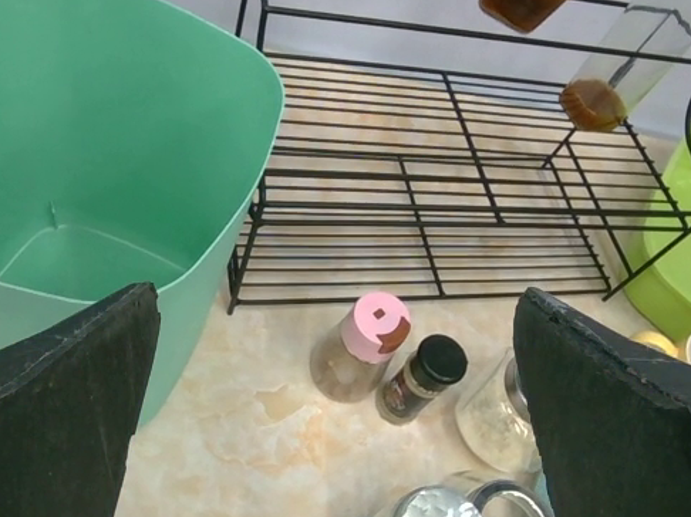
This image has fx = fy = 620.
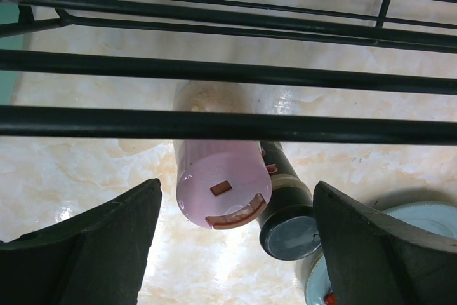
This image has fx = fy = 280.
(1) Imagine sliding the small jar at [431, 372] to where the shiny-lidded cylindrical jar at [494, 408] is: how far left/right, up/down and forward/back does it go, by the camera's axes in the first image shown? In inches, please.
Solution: Right: 2 inches / down: 1 inch / forward: 1 inch.
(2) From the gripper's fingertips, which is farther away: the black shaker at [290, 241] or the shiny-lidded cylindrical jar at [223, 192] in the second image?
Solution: The black shaker.
